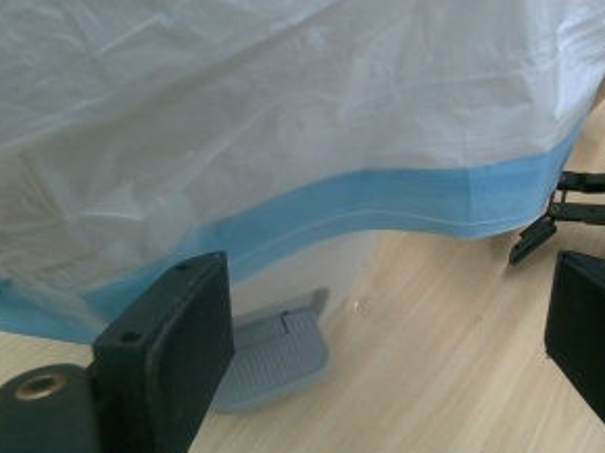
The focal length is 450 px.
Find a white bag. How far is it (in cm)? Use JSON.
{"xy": [136, 132], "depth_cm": 7.8}
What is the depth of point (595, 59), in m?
0.106
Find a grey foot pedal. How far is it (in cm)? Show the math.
Pixel: (280, 360)
Endpoints: (252, 325), (276, 398)
Apparent size = √((276 − 252)² + (398 − 325)²) = 77 px
Physical size ≈ 4.0 cm
Distance = focal length × physical size ÷ apparent size = 450 × 4.0 ÷ 77 = 23.4 cm
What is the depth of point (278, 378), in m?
0.227
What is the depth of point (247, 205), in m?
0.111
